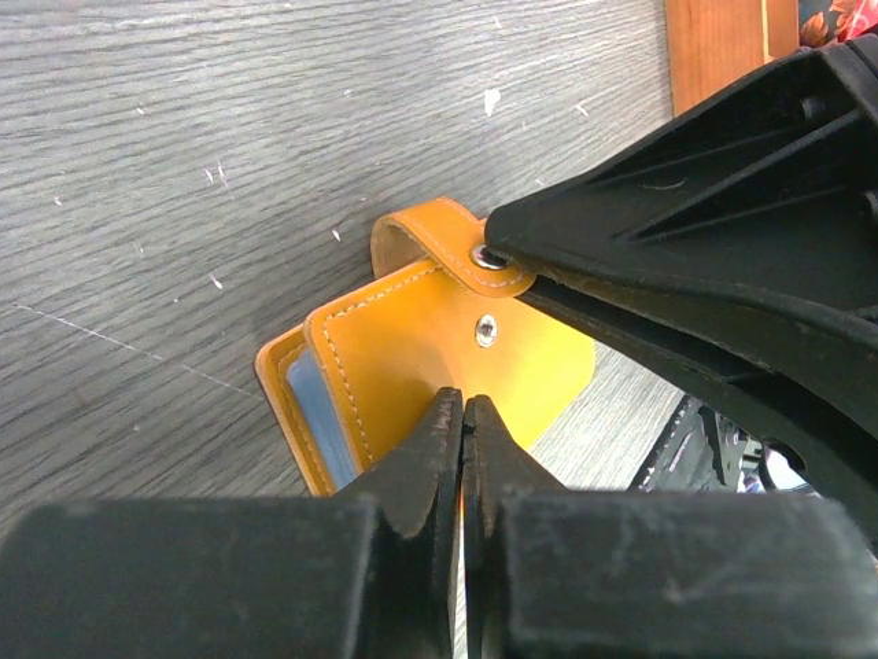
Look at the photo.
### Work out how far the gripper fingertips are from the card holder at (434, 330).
0.020 metres.

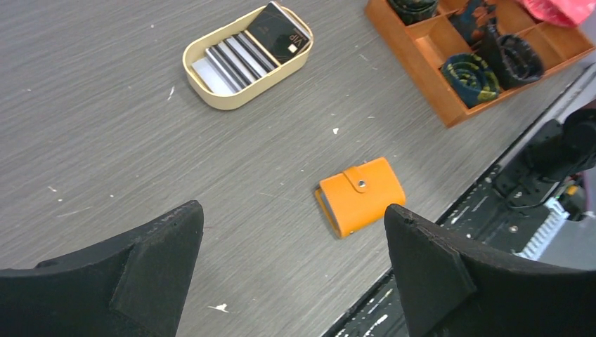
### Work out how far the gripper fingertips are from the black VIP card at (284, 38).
0.358 metres.

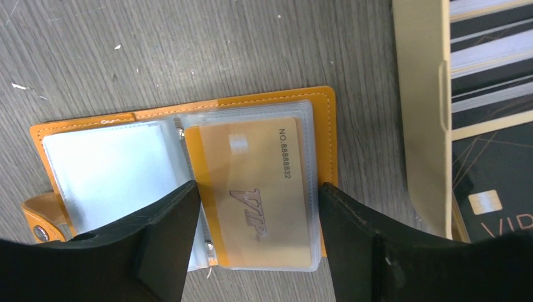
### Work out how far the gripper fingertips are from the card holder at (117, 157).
0.074 metres.

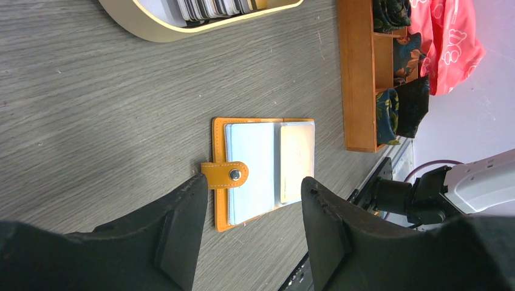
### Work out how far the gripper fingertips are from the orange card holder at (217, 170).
0.071 metres.

